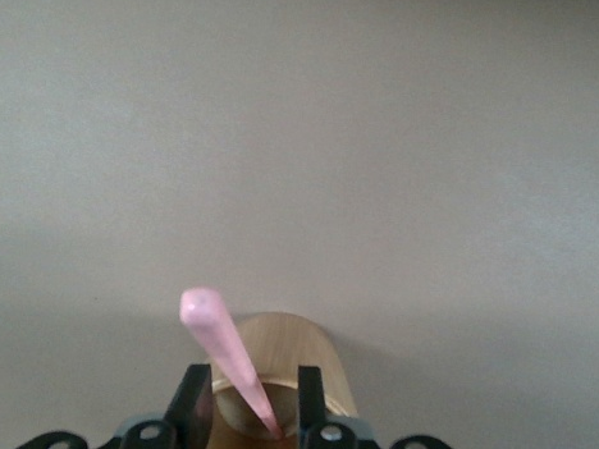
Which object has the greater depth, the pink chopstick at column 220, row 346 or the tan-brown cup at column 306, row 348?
the tan-brown cup
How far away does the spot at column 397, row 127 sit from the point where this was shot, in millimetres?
297 millimetres
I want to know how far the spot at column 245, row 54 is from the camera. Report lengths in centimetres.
29.7 centimetres
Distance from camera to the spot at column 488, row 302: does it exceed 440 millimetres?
no
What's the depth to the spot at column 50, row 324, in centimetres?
30.0 centimetres
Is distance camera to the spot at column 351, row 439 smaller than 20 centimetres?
yes
